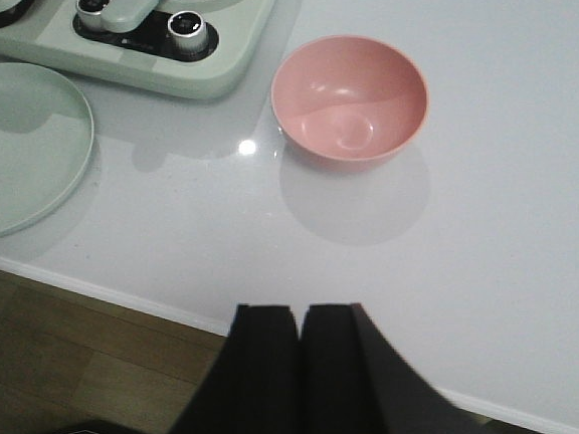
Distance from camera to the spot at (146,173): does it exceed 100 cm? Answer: no
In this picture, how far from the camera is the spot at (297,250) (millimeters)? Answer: 420 mm
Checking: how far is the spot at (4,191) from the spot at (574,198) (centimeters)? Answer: 50.0 cm
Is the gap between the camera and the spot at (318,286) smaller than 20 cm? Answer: no
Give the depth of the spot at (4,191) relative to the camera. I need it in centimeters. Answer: 43.4 cm
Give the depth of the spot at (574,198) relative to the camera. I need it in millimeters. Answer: 442 mm
